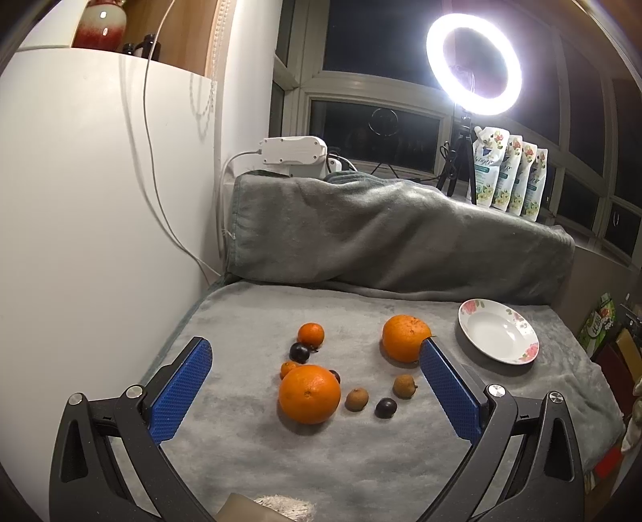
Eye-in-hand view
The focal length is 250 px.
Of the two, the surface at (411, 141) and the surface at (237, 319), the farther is the surface at (411, 141).
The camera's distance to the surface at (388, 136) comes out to 104.2 centimeters.
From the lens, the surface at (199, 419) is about 21.0 centimeters away.
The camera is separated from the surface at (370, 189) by 40.3 centimeters.
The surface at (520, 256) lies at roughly 40.5 centimeters from the camera.
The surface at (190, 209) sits 35.4 centimeters from the camera.
